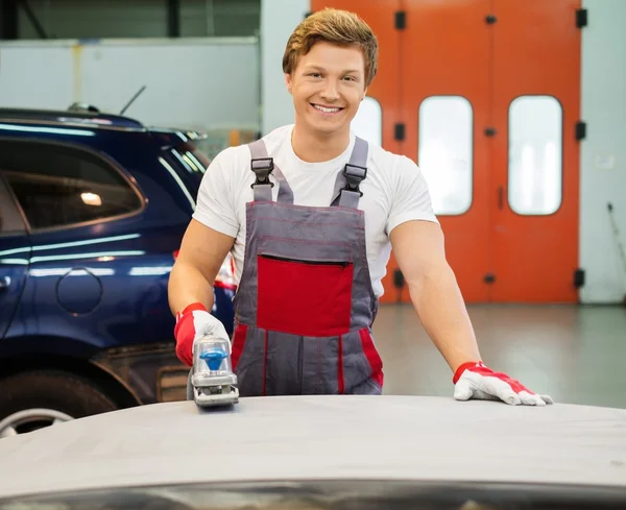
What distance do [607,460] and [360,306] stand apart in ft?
3.34

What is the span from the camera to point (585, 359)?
6.13m

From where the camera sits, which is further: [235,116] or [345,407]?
[235,116]

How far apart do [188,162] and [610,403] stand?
2.97 metres

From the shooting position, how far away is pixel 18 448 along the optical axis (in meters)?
1.19

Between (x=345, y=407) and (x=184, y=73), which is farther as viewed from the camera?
(x=184, y=73)

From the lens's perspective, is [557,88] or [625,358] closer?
[625,358]

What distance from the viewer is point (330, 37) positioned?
1920 mm

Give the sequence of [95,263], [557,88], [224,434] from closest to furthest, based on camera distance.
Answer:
1. [224,434]
2. [95,263]
3. [557,88]

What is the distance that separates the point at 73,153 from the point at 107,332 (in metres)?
0.63

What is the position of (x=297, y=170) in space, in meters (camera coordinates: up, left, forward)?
(0.20, 0.04, 2.01)

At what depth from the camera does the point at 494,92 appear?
8773mm

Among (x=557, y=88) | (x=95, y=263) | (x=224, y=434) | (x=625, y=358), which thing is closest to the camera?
(x=224, y=434)

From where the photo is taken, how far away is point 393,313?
825cm

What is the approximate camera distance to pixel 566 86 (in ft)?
28.8

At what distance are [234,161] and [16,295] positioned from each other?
1.24 metres

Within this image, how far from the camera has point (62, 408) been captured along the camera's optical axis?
2.95 m

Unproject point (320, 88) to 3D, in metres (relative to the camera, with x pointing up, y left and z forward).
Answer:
(0.37, -0.02, 1.95)

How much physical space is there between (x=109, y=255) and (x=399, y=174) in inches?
51.6

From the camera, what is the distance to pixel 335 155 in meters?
2.04

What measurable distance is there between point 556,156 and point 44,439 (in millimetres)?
8210

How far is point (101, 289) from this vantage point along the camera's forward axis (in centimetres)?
292

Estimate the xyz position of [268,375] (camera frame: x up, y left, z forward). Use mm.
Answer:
(-275, 101, 1978)
